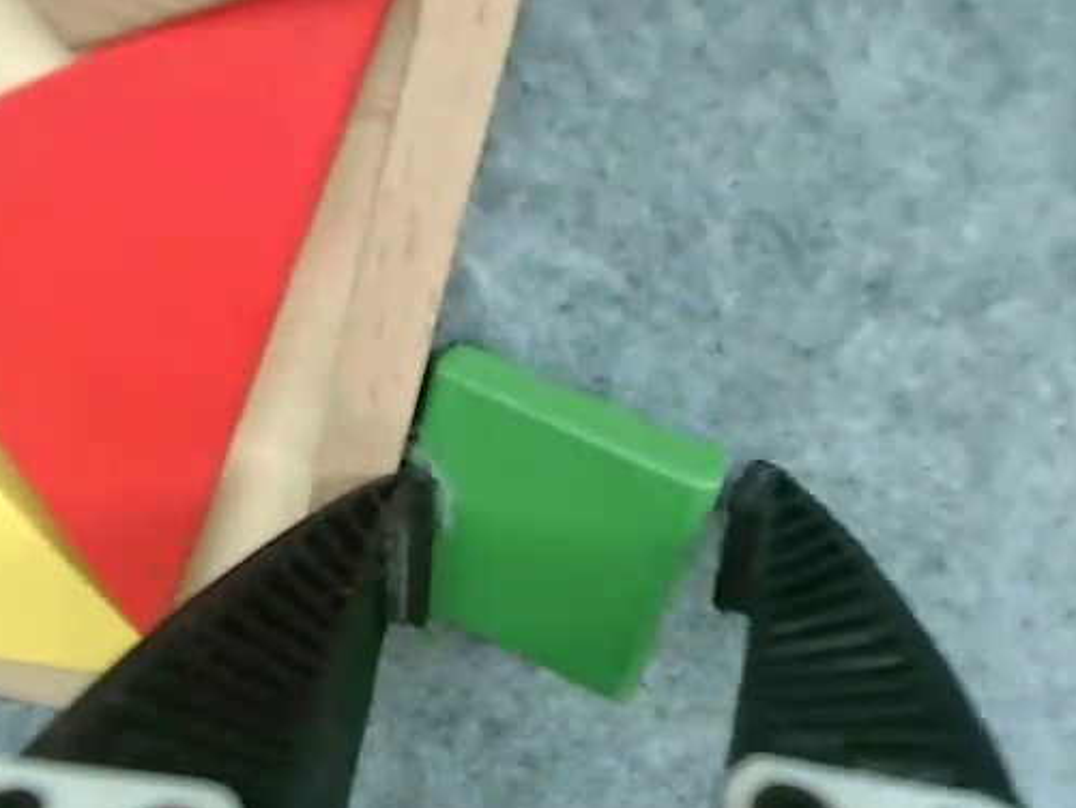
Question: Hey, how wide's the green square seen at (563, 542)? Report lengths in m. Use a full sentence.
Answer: A grasp on the green square seen at (563, 542) requires a jaw opening of about 0.035 m.

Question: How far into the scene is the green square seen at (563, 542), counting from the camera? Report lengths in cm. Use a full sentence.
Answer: Seen from the camera, the green square seen at (563, 542) lies at a depth of 11.5 cm.

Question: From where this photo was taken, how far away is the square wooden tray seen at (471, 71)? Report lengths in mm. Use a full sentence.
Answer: Seen from the camera, the square wooden tray seen at (471, 71) lies at a depth of 93 mm.

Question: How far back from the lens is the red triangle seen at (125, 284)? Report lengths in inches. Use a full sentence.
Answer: From the viewpoint of this photo, the red triangle seen at (125, 284) is 4.1 in away.

